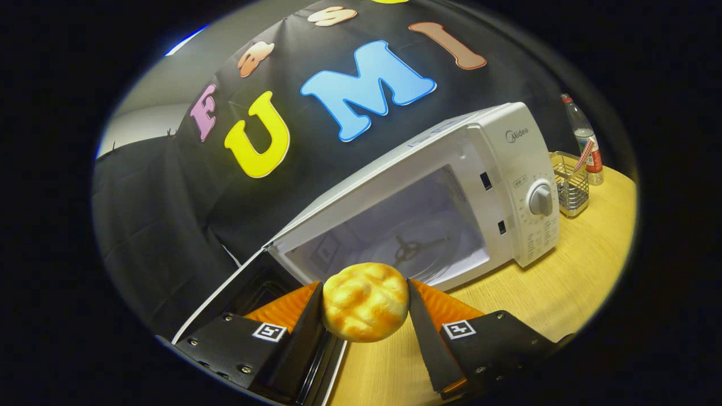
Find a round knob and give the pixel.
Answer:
[540,199]

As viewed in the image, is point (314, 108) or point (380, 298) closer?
point (380, 298)

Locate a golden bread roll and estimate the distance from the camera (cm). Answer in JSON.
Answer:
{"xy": [365, 301], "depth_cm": 10.6}

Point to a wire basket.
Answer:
[571,185]

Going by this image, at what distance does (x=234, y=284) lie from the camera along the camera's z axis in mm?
161

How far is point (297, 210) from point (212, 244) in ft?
1.87

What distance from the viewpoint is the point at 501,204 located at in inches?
6.75

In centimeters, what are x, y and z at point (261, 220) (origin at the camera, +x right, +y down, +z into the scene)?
(-40.1, 7.9, 67.5)

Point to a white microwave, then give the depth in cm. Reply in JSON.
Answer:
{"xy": [508, 168], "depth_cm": 13.5}

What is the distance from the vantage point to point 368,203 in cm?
19.9

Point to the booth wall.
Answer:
(166, 225)

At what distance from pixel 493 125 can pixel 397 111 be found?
40.6 centimetres

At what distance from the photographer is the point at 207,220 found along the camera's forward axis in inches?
28.48

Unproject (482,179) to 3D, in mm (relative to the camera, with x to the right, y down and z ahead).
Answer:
(130, -31, 170)

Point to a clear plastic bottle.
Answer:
(581, 138)

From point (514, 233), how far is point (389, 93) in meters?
0.50

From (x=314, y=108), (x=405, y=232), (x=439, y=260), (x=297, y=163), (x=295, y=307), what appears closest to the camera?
(x=295, y=307)

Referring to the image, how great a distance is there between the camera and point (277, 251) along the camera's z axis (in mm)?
249

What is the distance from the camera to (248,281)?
0.600ft

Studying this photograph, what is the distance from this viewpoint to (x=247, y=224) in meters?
0.69

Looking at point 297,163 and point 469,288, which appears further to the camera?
point 297,163

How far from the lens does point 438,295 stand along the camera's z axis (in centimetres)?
10.4

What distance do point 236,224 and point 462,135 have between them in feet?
2.89
